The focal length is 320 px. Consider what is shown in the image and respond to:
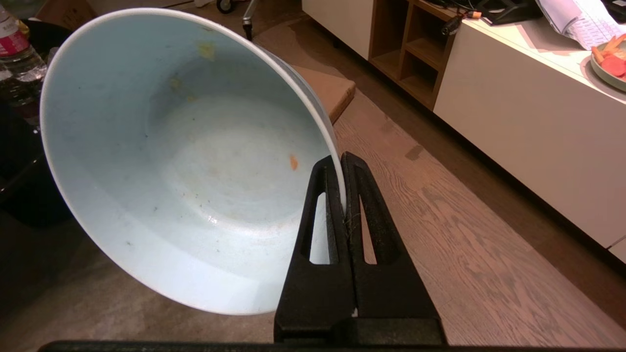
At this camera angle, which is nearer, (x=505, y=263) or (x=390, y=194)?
(x=505, y=263)

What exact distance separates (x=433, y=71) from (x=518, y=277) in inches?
29.66

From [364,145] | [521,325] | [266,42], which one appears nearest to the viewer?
[521,325]

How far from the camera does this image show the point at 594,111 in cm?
64.2

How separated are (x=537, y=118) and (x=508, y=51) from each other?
17.6 cm

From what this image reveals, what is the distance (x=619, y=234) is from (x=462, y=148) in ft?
1.580

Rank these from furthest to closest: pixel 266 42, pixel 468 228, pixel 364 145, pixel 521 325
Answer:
1. pixel 266 42
2. pixel 364 145
3. pixel 468 228
4. pixel 521 325

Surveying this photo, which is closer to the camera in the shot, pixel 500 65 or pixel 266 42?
pixel 500 65

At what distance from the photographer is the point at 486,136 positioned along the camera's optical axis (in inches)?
36.08

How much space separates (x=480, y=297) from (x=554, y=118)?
46.2 centimetres

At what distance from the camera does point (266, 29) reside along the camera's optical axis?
1.673 metres

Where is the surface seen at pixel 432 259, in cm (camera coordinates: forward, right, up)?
(83.8, 32.2, -22.1)

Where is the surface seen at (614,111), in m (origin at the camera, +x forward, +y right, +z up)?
(0.611, 0.598, 0.131)

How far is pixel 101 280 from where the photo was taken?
2.696ft

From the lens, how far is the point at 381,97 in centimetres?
128.8

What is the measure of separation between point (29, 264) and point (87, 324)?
0.274 meters

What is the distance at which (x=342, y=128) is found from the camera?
117.5cm

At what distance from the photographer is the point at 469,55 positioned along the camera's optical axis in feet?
2.756

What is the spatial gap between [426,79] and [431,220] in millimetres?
532

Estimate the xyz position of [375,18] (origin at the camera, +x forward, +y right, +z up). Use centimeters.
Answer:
(112.7, 23.0, 57.8)

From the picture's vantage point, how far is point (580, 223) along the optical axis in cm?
77.9

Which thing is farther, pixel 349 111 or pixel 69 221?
pixel 349 111

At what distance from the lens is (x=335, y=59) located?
1469 millimetres
